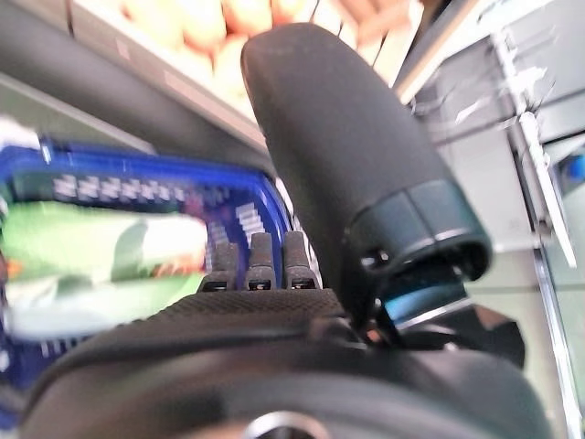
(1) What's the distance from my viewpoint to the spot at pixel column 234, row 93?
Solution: roughly 0.362 m
